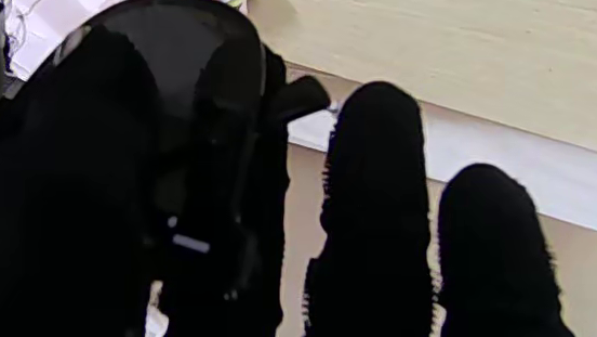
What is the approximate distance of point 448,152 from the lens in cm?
52.5

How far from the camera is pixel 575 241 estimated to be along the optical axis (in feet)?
1.57

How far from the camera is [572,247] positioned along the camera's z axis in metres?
0.48

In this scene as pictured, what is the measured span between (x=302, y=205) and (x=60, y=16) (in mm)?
271

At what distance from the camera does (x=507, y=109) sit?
48.1cm

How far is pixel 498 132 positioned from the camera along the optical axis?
0.52m

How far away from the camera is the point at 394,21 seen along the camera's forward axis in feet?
1.35

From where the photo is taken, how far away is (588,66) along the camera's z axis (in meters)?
0.36

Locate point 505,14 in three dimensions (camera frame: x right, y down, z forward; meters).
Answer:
(0.113, -0.086, 0.343)

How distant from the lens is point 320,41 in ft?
1.67

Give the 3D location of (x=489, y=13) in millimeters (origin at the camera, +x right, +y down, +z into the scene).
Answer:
(106, -89, 349)

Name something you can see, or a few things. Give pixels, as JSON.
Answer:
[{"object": "dark lens", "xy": [185, 78]}]
